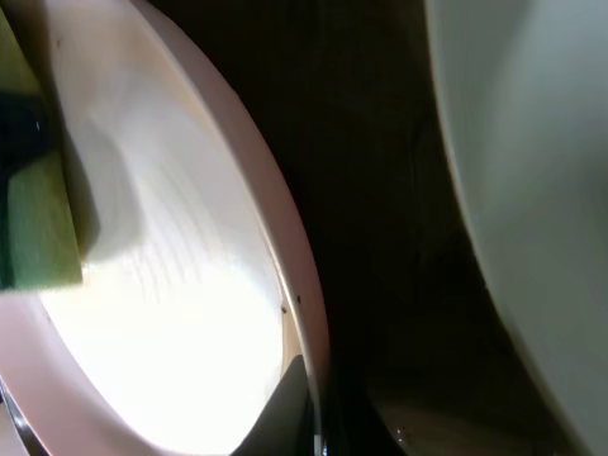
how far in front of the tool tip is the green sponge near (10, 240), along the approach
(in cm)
4.2 cm more.
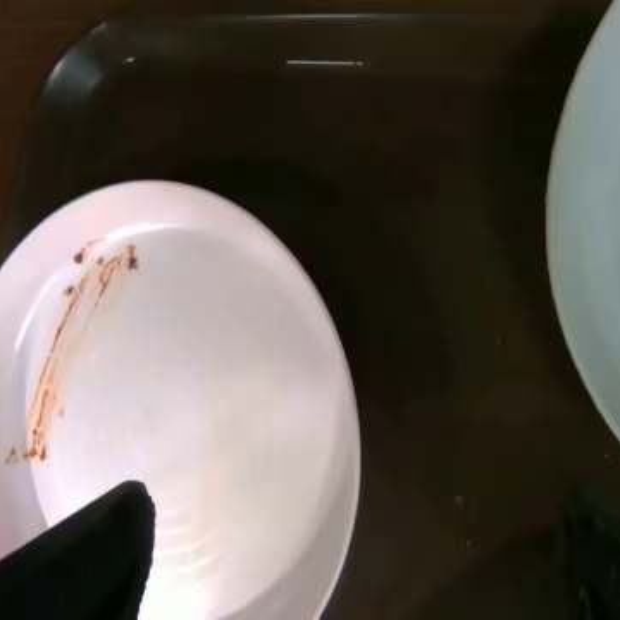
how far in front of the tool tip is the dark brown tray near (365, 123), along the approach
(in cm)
13.3 cm more.
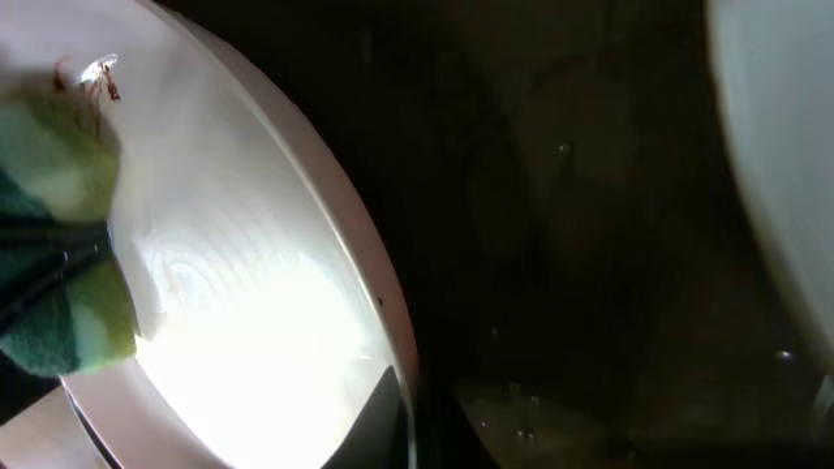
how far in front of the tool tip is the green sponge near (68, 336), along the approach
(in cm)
4.7 cm more.
